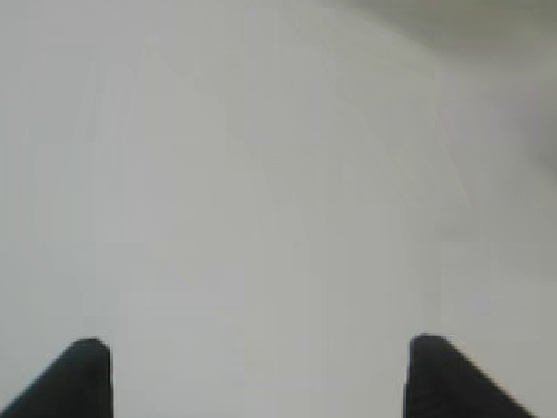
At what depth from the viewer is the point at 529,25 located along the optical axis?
350mm

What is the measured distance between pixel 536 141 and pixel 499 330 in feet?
0.28

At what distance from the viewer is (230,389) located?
0.936 feet

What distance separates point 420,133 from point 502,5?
78 mm

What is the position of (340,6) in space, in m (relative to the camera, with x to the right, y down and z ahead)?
(0.029, -0.094, 0.352)

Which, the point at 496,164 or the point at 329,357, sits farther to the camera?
the point at 496,164

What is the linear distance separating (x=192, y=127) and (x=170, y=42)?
0.04m

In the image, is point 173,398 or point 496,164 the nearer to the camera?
point 173,398

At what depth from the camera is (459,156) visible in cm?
32.4

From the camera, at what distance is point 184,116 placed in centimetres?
32.9

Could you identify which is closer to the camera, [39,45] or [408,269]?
[408,269]

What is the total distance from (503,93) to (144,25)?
164 mm

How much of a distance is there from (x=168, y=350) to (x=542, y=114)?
0.19m

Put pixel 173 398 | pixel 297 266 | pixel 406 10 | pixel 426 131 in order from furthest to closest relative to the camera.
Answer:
pixel 406 10 > pixel 426 131 > pixel 297 266 > pixel 173 398

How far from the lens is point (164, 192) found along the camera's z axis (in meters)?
0.32

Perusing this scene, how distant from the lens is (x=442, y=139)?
1.073ft

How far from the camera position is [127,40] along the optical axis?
343mm

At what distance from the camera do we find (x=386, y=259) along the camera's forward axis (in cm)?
30.6

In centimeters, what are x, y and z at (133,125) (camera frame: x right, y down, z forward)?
(-6.3, -3.6, 32.6)

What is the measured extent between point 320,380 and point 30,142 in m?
0.16

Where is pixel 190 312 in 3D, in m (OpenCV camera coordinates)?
(-0.034, 0.040, 0.296)

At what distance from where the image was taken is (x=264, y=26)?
0.35m

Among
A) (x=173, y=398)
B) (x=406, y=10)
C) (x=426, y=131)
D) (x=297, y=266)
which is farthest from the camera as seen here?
(x=406, y=10)
